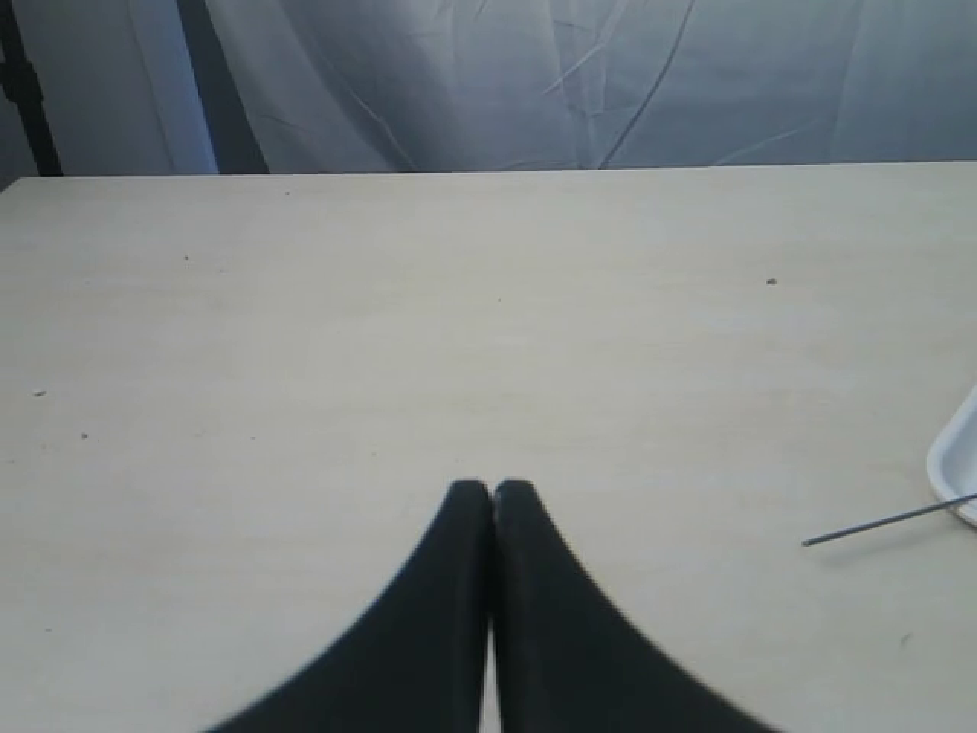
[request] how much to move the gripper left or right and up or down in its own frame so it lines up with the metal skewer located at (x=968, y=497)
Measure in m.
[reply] The gripper should go 0.208 m right and 0.111 m down.
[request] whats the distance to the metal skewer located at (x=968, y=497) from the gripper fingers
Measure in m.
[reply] My estimate: 0.299 m.
